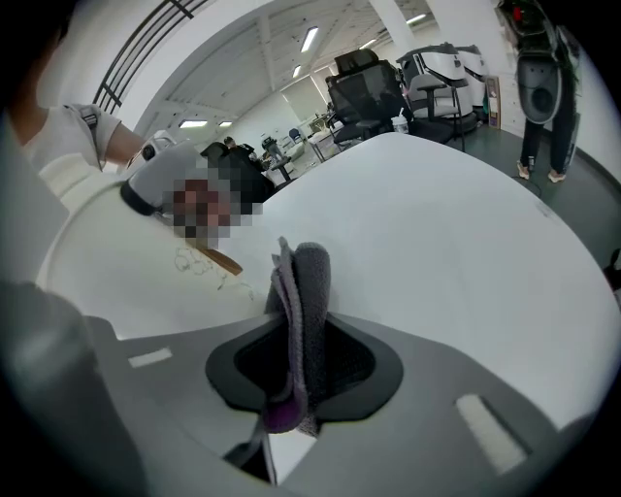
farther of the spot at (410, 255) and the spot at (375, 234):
the spot at (375, 234)
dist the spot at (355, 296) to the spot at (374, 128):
90.8 cm
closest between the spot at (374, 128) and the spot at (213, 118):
the spot at (374, 128)
